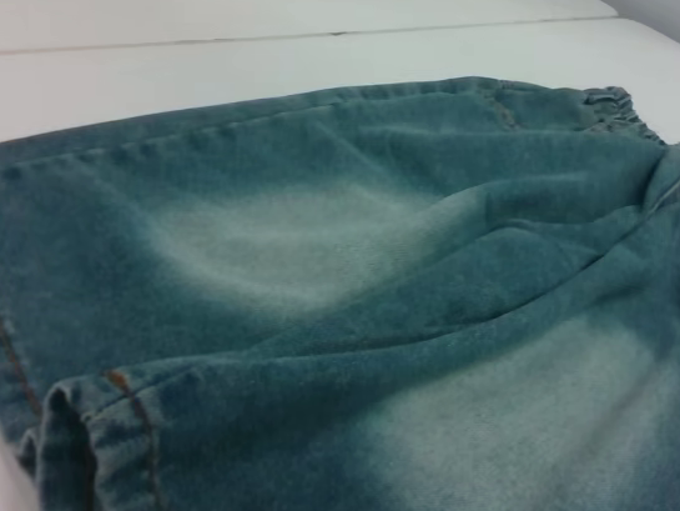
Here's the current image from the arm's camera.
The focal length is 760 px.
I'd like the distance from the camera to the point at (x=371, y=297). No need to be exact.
~296 millimeters

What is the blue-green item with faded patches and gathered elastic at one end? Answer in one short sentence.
It is a piece of denim clothing that looks like a pair of shorts or trousers.

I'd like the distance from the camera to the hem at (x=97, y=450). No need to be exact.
~203 millimeters

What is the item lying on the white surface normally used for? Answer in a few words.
Wearing on the lower body

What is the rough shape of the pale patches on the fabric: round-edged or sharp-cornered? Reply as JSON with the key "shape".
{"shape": "round-edged"}

